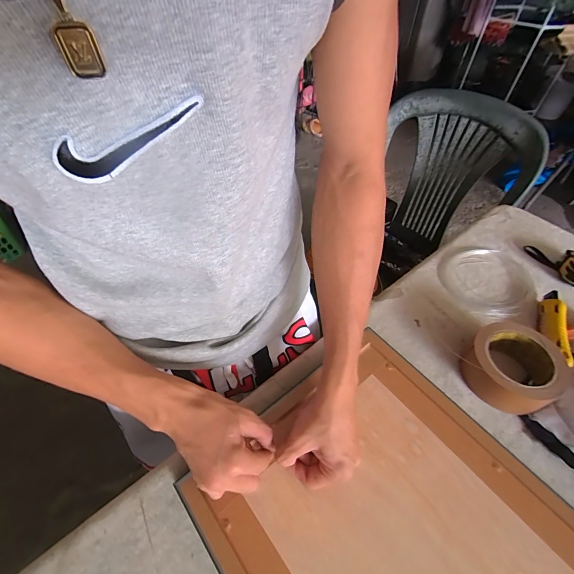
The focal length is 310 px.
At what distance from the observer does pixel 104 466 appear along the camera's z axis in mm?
1034

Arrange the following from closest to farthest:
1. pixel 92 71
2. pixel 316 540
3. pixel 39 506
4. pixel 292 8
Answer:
pixel 92 71
pixel 292 8
pixel 316 540
pixel 39 506

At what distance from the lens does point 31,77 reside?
130mm

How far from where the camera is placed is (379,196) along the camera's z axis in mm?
301

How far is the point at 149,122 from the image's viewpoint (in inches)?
6.22

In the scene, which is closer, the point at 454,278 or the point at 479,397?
the point at 479,397

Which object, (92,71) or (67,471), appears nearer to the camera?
(92,71)

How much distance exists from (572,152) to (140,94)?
8.331 ft

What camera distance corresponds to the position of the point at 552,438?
1.247 feet

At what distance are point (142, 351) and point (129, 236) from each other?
0.150 m

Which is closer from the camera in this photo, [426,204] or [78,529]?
[78,529]

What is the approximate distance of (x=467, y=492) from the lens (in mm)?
335

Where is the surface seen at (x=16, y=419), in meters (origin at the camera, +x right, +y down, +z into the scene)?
(-0.961, 0.469, 1.116)

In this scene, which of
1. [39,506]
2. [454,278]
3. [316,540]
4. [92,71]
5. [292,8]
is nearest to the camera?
[92,71]

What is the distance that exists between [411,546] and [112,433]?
3.600 ft

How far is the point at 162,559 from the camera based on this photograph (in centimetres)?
30.7

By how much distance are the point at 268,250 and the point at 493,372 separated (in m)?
0.314

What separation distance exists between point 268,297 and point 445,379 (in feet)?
0.912

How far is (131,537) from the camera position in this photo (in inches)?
12.49

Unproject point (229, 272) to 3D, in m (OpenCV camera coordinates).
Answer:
(-0.048, -0.012, 0.260)

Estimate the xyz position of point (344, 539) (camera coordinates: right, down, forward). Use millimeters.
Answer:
(57, 251, 312)

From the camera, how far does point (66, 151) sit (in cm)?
15.6

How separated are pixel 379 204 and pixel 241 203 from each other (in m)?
0.151
